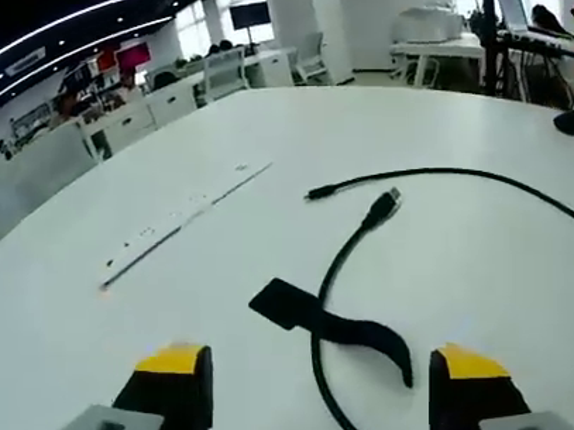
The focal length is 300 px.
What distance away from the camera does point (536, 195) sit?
237 millimetres

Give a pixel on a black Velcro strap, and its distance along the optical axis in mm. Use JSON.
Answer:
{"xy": [329, 326], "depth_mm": 195}

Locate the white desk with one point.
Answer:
[54, 326]

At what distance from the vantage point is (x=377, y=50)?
4022 millimetres

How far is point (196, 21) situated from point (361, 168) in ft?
21.439

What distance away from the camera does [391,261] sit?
23.0 centimetres

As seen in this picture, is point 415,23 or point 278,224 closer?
point 278,224

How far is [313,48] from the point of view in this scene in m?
3.092

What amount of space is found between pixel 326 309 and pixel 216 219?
18.7 centimetres

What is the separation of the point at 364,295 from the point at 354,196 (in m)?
0.134

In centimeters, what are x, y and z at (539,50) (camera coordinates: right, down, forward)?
(52.7, -35.5, 38.7)

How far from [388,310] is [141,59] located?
5126mm

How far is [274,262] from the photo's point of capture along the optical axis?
0.262 m

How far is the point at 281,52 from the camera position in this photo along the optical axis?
2.841 metres

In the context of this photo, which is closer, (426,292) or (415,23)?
(426,292)

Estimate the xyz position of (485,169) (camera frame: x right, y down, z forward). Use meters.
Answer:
(0.238, -0.054, 0.298)

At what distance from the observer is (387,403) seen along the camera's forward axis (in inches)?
5.50

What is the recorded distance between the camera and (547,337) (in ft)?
0.422
